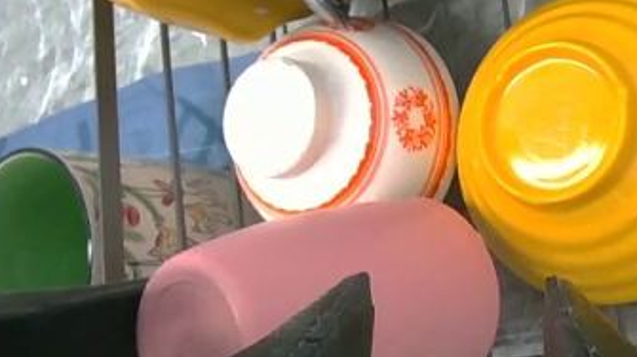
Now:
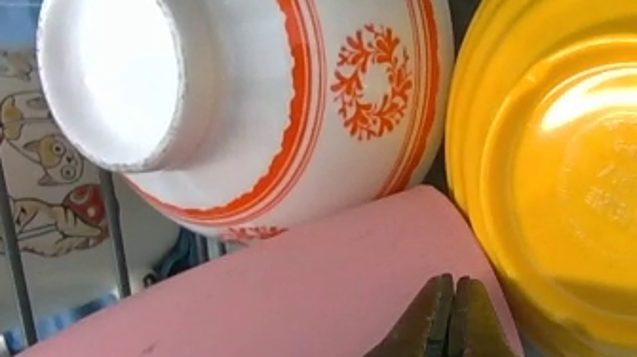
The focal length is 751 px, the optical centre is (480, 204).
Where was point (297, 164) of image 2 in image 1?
[374, 164]
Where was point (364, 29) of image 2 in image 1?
[408, 88]
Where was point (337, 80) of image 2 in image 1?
[395, 114]
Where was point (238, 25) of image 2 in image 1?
[343, 87]
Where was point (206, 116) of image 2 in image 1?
[325, 134]
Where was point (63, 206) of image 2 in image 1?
hidden
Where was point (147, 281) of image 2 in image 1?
hidden
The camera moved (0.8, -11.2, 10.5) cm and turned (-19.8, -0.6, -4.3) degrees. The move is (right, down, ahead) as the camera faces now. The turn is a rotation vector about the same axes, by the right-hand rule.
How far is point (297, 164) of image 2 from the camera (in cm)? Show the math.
In image 1: (374, 164)
Lens distortion: small
Corrected for the turn = (374, 164) rotated by (19.8, 0.6, 4.3) degrees = (387, -121)
Parallax in y = -121 - 164 = -285 px
Pixels from centre = -121 - 204 = -325 px
Depth = (focal length · move down - pixels from centre · move ahead) / parallax = (751 · (-11.2) - (-325) · 10.5) / (-285) = (-8411.2 - (-3412.5)) / (-285) = -4998.7 / (-285) = 17.5 cm
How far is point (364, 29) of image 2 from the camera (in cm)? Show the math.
In image 1: (408, 88)
Lens distortion: small
Corrected for the turn = (408, 88) rotated by (19.8, 0.6, 4.3) degrees = (428, -210)
Parallax in y = -210 - 29 = -239 px
Pixels from centre = -210 - 204 = -414 px
Depth = (focal length · move down - pixels from centre · move ahead) / parallax = (751 · (-11.2) - (-414) · 10.5) / (-239) = (-8411.2 - (-4347)) / (-239) = -4064.2 / (-239) = 17.0 cm
